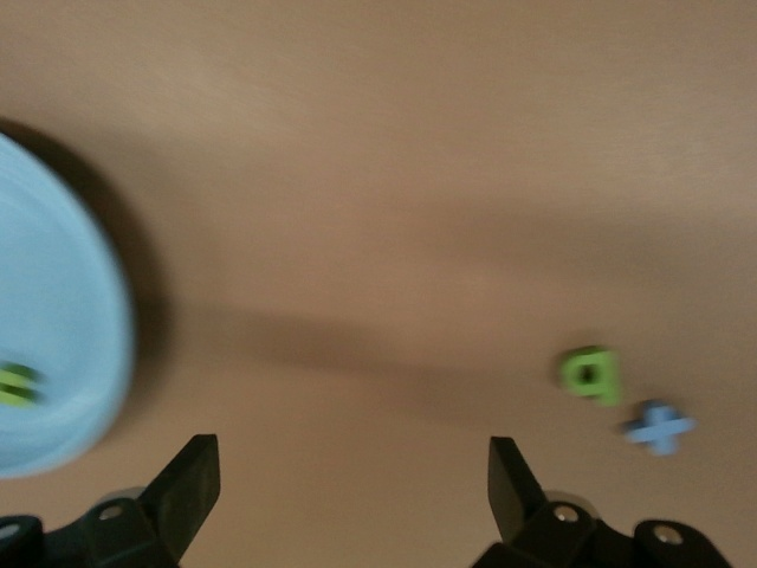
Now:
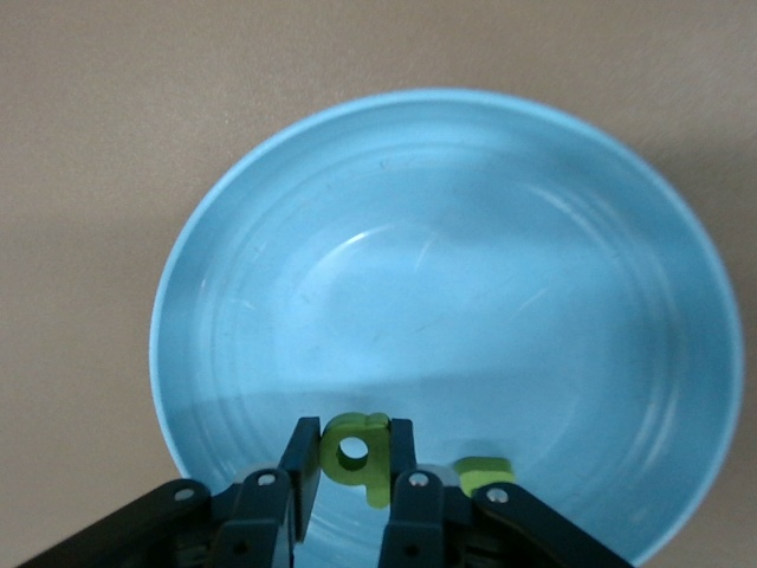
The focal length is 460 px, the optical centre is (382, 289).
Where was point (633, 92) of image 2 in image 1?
[113, 139]
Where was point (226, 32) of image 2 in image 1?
out of view
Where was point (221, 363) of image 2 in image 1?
out of view
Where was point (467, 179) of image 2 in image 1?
out of view
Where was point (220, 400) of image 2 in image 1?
out of view
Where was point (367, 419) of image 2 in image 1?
out of view
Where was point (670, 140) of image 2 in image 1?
[136, 176]
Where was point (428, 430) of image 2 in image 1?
out of view
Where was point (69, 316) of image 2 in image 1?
out of view
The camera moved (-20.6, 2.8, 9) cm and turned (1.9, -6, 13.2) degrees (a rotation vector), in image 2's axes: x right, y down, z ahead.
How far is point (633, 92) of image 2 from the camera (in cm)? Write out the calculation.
Same point in image 1: (113, 139)
Lens distortion: small
With the camera's turn undone = (113, 139) rotated by (-1.9, 6, -13.2) degrees = (152, 219)
Shift in x = 152 − 633 = -481 px
Pixels from centre = 152 − 382 = -230 px
Depth = (focal length × move right − pixels from centre × move ahead) / shift = (460 × (-20.6) − (-230) × 9) / (-481) = (-9476 − (-2070)) / (-481) = -7406 / (-481) = 15.4 cm
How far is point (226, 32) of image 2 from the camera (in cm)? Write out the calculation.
Same point in image 1: out of view, so can't triangulate
Depth ≈ 15.9 cm
